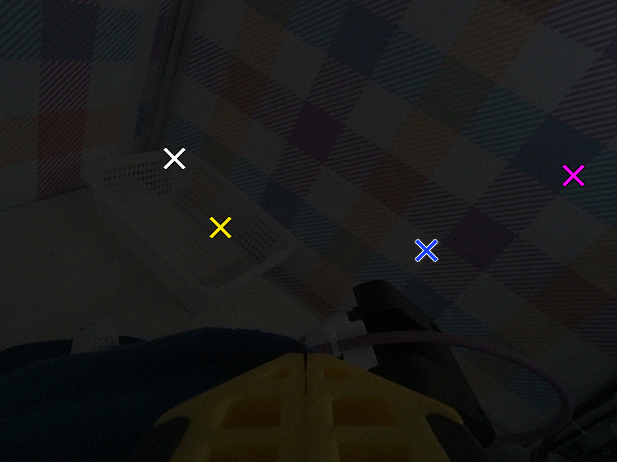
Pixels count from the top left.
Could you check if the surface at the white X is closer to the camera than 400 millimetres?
No.
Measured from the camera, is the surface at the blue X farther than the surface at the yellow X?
No.
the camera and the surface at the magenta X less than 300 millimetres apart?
No.
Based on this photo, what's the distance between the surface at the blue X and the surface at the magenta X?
255 millimetres.
